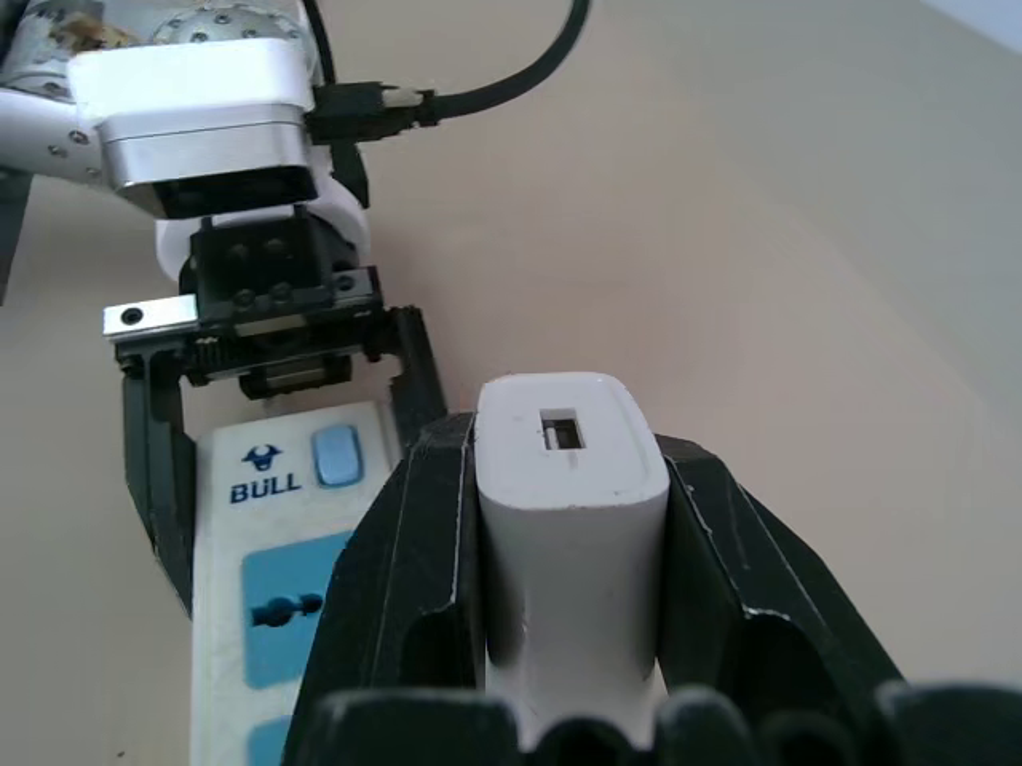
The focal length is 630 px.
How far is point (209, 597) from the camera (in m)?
0.153
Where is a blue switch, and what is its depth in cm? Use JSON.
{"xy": [336, 446], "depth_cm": 18.3}
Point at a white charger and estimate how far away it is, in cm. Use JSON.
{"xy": [569, 461], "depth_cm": 7.6}
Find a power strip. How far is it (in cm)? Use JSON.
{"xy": [285, 487], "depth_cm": 17.5}
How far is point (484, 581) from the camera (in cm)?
7.5
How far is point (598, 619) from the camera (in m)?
0.075
